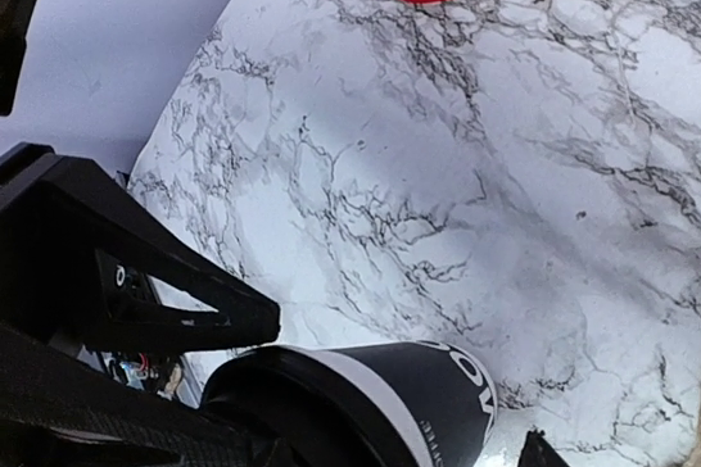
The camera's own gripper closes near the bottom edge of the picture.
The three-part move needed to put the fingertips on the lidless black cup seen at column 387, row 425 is 0.4 cm to the left, 0.2 cm up and 1.0 cm forward.
